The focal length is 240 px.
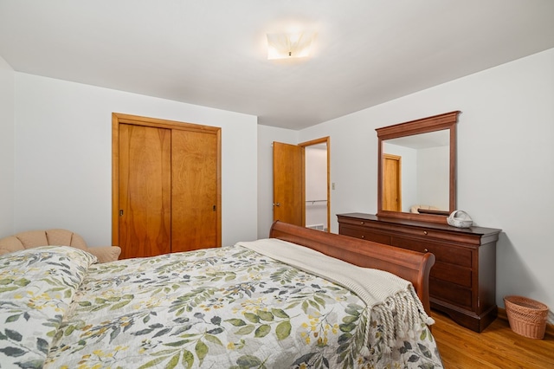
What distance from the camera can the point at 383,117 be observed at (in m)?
3.35

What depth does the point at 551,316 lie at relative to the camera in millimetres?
2045

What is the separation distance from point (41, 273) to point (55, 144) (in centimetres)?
211

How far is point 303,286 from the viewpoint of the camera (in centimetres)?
131

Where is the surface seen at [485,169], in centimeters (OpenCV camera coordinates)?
(210, -15, 241)

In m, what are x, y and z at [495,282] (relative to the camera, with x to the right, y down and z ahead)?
(2.12, 0.95, 2.32)

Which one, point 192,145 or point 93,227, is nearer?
point 93,227

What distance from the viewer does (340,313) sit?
3.58 feet

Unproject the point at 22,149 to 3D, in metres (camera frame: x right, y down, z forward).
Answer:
(-2.60, -0.36, 2.45)

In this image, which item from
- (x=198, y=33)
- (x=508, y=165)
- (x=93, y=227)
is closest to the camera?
(x=198, y=33)

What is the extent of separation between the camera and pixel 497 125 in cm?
232

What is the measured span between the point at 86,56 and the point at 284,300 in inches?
103

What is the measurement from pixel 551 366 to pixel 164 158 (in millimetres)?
4079

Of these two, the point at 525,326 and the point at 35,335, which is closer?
the point at 35,335

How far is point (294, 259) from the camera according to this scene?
1755 mm

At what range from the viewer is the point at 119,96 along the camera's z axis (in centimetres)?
290

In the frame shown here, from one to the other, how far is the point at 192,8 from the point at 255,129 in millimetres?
2376

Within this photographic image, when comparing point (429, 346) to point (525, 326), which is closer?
point (429, 346)

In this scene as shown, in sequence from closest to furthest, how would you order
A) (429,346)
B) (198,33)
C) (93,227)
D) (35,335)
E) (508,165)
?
(35,335)
(429,346)
(198,33)
(508,165)
(93,227)

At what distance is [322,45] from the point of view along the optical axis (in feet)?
6.39

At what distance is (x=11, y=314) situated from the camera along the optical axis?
0.82 metres

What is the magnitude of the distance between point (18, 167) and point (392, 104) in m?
4.35

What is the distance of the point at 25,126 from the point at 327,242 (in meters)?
3.21
